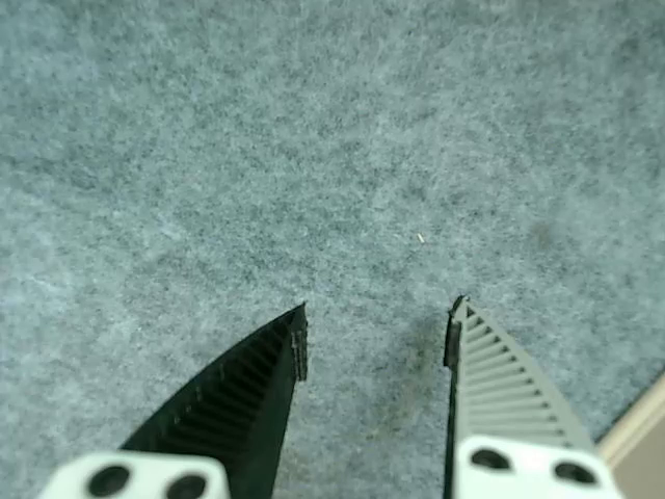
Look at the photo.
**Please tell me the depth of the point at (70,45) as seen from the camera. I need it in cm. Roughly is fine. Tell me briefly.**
Roughly 12 cm.

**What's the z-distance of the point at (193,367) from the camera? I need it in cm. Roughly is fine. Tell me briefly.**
14 cm or so.

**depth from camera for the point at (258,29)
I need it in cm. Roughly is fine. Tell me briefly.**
Approximately 12 cm.

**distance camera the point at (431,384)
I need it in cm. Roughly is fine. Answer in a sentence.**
It's roughly 14 cm from the lens.

